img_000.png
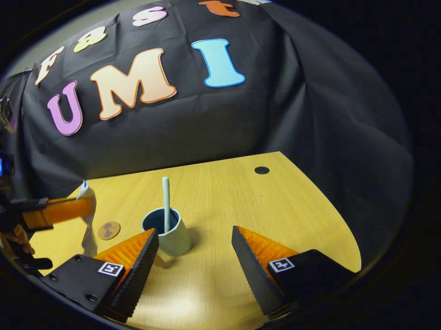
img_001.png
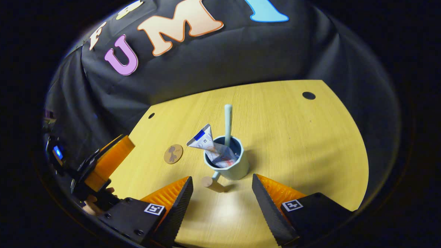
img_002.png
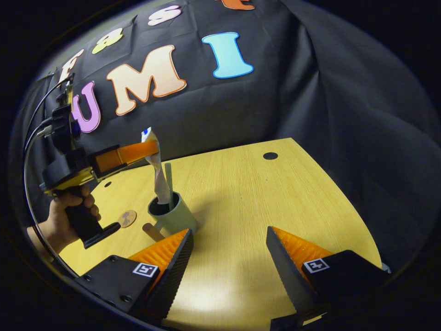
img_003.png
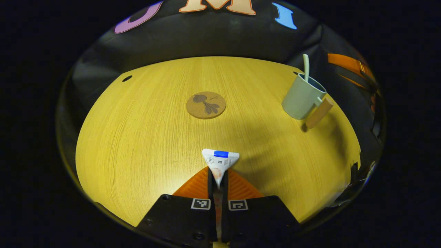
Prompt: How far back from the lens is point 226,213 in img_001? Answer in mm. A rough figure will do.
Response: approximately 196 mm

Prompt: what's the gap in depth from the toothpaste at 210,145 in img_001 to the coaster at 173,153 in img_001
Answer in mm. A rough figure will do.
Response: approximately 200 mm

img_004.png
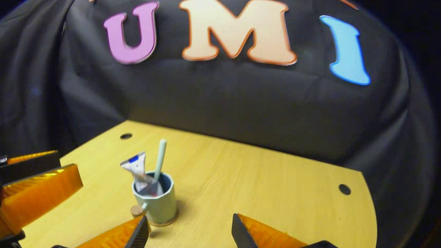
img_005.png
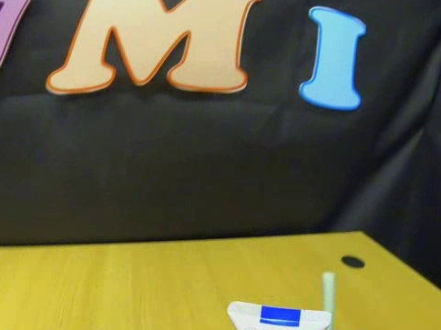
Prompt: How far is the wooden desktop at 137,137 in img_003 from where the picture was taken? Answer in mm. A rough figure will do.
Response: approximately 165 mm

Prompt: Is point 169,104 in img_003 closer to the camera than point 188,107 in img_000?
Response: yes

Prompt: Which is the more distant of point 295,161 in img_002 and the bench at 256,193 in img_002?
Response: point 295,161 in img_002

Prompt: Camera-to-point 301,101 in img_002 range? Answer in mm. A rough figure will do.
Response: approximately 543 mm

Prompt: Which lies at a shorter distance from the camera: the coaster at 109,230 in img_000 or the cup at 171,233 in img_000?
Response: the cup

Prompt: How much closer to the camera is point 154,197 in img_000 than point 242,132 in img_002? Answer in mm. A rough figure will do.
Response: 194 mm

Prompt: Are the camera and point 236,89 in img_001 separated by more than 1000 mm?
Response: no

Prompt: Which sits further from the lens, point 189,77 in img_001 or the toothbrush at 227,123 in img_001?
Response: point 189,77 in img_001

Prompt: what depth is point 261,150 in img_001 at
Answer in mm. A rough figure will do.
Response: approximately 290 mm

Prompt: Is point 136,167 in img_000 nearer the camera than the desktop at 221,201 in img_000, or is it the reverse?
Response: the desktop at 221,201 in img_000

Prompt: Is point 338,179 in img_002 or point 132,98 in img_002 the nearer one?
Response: point 132,98 in img_002

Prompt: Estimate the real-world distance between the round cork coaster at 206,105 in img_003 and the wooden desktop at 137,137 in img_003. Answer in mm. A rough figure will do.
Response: approximately 157 mm

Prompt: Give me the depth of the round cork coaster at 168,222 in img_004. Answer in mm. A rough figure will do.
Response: approximately 285 mm

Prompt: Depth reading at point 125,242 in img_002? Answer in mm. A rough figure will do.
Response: approximately 288 mm

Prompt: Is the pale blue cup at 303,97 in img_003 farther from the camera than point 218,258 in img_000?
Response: no

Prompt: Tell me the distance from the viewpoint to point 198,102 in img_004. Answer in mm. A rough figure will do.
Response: approximately 582 mm

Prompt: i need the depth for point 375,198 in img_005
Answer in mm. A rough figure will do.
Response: approximately 694 mm

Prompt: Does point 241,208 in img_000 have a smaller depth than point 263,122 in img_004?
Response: yes

